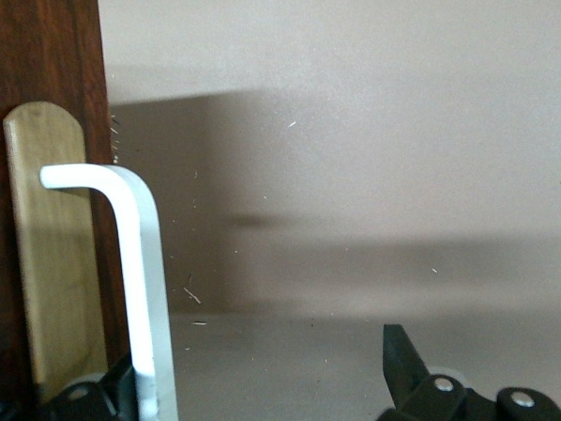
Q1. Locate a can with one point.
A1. no can in this image

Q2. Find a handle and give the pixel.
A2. (x=141, y=280)

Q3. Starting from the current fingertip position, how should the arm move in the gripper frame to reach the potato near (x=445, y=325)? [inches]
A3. not visible

